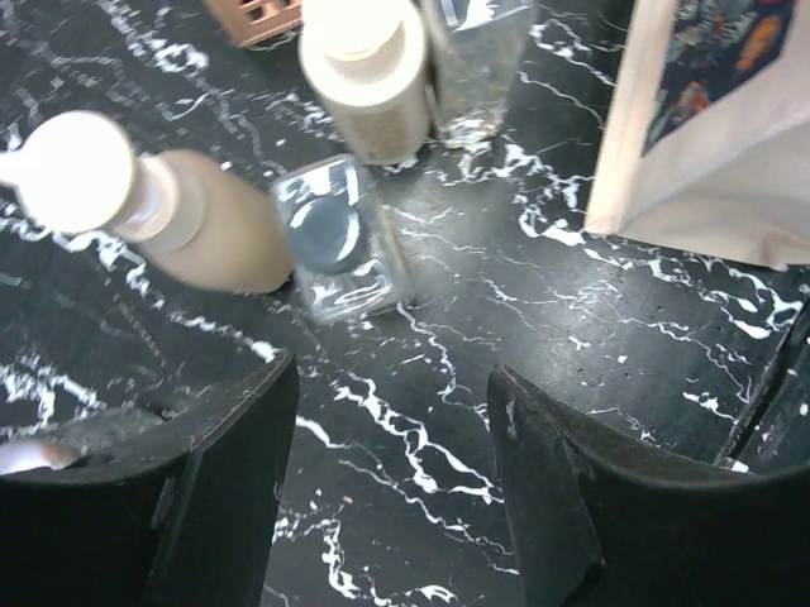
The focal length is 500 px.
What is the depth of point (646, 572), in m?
0.058
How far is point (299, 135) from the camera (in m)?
0.396
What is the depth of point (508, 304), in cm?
38.3
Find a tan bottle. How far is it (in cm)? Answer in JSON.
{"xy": [363, 47], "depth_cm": 23.5}
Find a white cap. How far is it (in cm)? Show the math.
Position in the image: (74, 171)
Edges: (27, 210), (127, 135)
Span in the image = √((127 − 27)² + (210 − 135)²) = 125 px
Physical span ≈ 5.0 cm
Distance = focal length × physical span / span in the image = 500 × 5.0 / 125 = 20.0 cm
